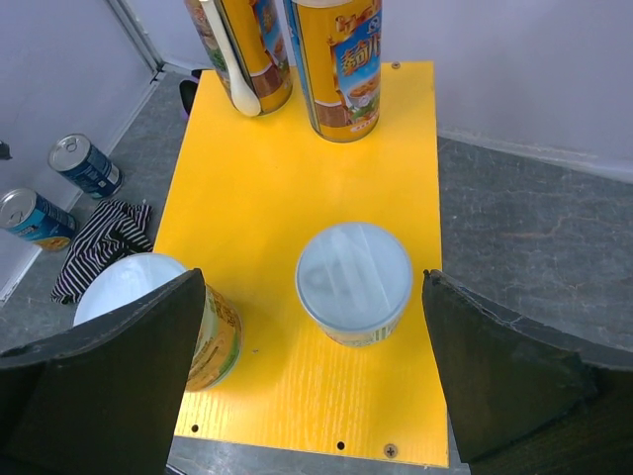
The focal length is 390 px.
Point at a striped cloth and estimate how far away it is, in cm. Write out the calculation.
Pixel: (113, 235)
Endpoints: (60, 271), (150, 209)
Span in pixels = sqrt((150 - 60)^2 + (271 - 209)^2) = 109 px
Real span ≈ 19.5 cm
Distance from the camera = focal length * real span / span in pixels = 390 * 19.5 / 109 = 69.8 cm
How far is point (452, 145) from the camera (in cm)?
73.5
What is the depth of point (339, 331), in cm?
21.4
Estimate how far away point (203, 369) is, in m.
0.242
